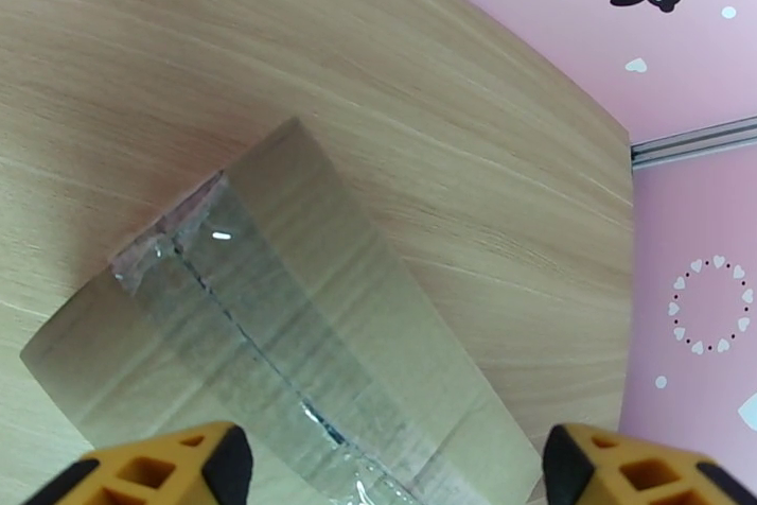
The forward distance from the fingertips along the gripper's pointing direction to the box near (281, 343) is five centimetres.
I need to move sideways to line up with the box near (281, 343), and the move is four centimetres to the left.
